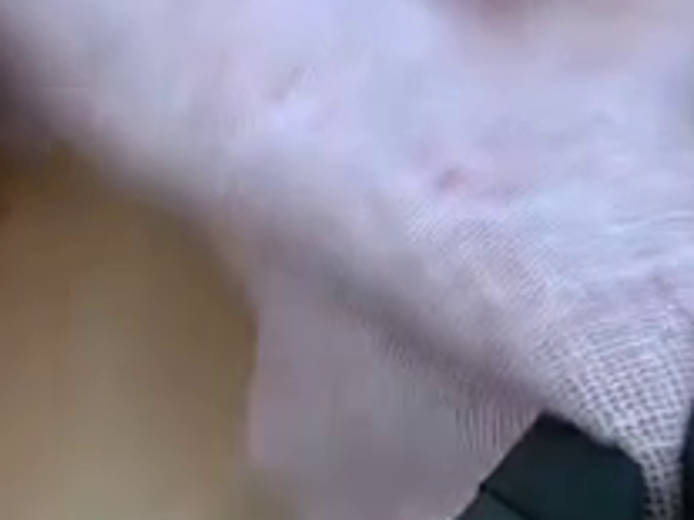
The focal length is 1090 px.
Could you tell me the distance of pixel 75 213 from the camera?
12.97 inches

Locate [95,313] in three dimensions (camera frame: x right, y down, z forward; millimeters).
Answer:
(-67, 14, 317)

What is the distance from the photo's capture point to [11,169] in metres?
0.335

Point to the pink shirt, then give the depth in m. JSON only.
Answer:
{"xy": [631, 394], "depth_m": 0.084}

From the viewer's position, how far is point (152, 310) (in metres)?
0.317

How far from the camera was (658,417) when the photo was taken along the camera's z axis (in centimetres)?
8.3

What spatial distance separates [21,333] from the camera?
0.315 m

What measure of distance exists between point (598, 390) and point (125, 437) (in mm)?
235

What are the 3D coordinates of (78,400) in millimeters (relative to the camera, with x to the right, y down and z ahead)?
(-69, 37, 307)

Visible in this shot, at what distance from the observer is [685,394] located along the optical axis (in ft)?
0.285

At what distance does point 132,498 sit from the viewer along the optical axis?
297 millimetres

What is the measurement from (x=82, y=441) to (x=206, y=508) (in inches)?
1.47

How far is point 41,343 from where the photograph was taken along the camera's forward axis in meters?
0.314
